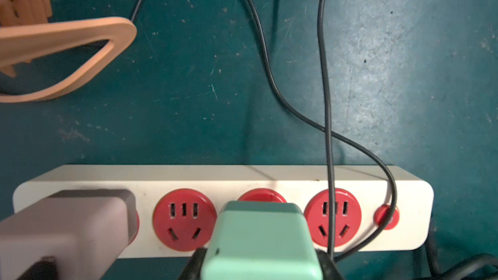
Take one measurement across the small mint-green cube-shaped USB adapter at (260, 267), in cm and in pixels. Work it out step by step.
True size ≈ 4.0 cm
Endpoints: (202, 265), (321, 271)
Size in the image = √((321 − 202)² + (271 − 265)²) = 119 px
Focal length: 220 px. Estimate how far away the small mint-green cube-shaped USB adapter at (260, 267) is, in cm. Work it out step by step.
Distance from the camera = focal length × true size / size in the image = 220 × 4.0 / 119 = 7.4 cm
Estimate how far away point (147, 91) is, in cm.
14.4
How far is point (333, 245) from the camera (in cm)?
11.3
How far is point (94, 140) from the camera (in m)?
0.146
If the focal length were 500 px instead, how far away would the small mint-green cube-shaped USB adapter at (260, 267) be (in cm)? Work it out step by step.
Distance from the camera = focal length × true size / size in the image = 500 × 4.0 / 119 = 16.8 cm
